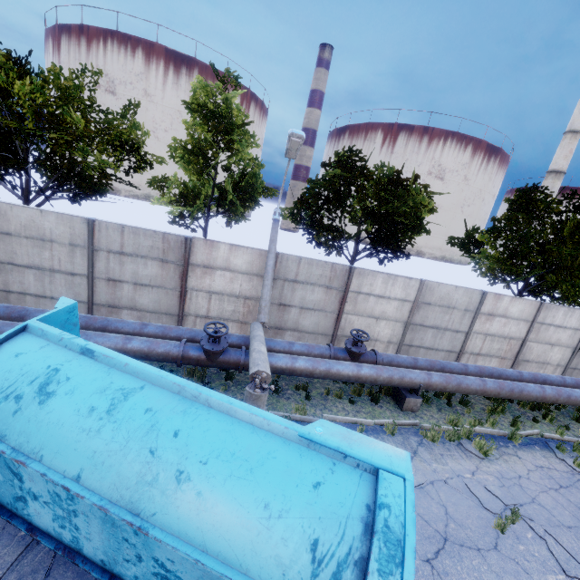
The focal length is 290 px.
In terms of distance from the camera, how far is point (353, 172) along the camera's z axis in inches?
573

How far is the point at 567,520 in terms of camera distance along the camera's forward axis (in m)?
6.46

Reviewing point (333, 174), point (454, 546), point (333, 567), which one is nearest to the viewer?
point (333, 567)

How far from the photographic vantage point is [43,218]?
28.6 ft

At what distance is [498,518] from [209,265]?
9769mm

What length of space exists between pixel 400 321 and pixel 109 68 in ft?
251

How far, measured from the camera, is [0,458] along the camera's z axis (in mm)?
3529

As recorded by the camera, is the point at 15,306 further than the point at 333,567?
Yes

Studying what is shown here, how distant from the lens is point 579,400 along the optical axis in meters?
10.1

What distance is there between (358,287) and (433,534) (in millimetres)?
7196

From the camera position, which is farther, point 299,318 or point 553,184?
point 553,184

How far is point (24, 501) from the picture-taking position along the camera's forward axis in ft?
12.1

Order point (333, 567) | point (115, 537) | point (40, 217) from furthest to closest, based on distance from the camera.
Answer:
point (40, 217), point (115, 537), point (333, 567)

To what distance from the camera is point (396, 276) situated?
36.1 feet

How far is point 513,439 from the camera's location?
8805 mm

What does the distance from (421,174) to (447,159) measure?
657cm

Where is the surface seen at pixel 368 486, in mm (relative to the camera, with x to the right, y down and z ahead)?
(832, 2081, 3076)

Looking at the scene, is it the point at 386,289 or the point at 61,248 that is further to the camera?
the point at 386,289

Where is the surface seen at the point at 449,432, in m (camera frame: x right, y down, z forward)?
(4.50, 4.02, 8.16)

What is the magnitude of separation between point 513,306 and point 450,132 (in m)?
75.2

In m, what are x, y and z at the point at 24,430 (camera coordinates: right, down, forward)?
(-3.11, 1.64, 3.40)

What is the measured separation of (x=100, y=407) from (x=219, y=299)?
22.8ft

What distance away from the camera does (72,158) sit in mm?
10836
